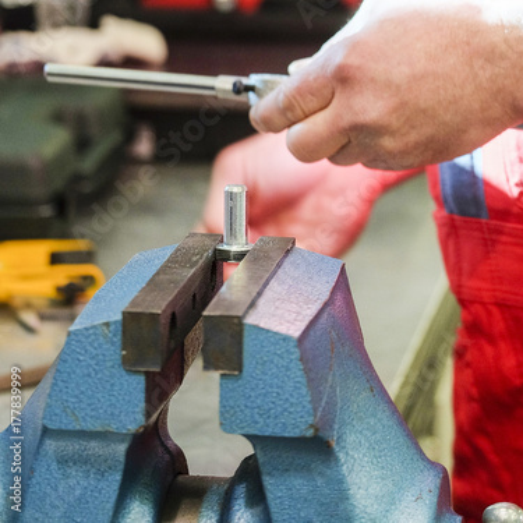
d(the silver metal bolt at (235, 226), the chrome tool shaft at (166, 81)): 15cm
the silver metal bolt at (235, 226) depth from viewpoint: 56cm
approx. length of the silver metal bolt at (235, 226): 3cm
camera depth of the chrome tool shaft: 69cm
